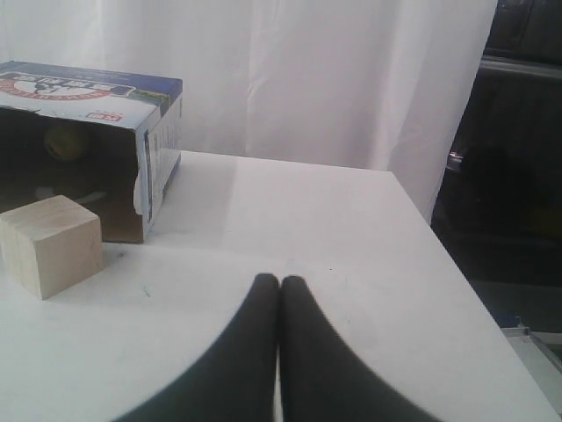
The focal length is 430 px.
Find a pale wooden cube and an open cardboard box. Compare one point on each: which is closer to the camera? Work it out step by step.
Pale wooden cube: at (49, 243), depth ≈ 36.6 cm
Open cardboard box: at (160, 155), depth ≈ 51.5 cm
Compare the depths: 36.6 < 51.5
Answer: pale wooden cube
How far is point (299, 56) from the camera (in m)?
0.757
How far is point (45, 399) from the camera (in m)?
0.297
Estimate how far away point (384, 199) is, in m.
0.656
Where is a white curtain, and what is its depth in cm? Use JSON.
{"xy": [307, 70], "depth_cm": 77.0}
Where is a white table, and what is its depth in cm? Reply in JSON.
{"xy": [315, 211], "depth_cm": 59.1}
